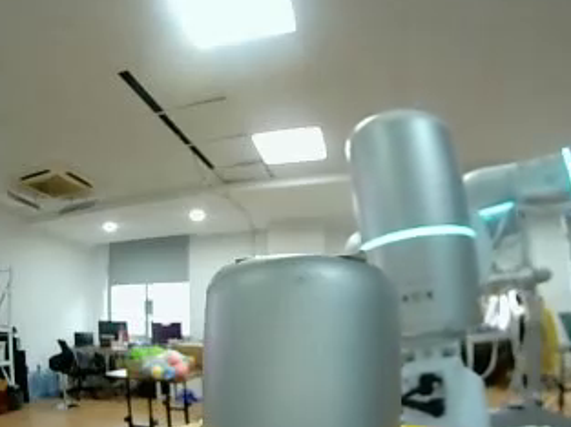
1. Can you tell how far the surface at <26, 276> is from the camera?
(1) 14.3ft
(2) 24.7ft
1
2. Can you tell how far the surface at <24, 183> is from the camera?
(1) 19.1ft
(2) 30.8ft
(3) 49.6ft
(4) 11.8ft
4
3. Can you tell how far the surface at <276, 53> is from the camera?
(1) 7.7ft
(2) 4.6ft
1
4. Can you tell how far the surface at <66, 146> is from the camera?
(1) 41.6ft
(2) 10.1ft
(3) 20.6ft
(4) 84.4ft
2
5. Can you tell how far the surface at <212, 11> is from the camera?
(1) 3.0ft
(2) 4.3ft
(3) 6.0ft
3
6. Can you tell how far the surface at <121, 267> is from the camera?
(1) 18.4ft
(2) 8.4ft
1
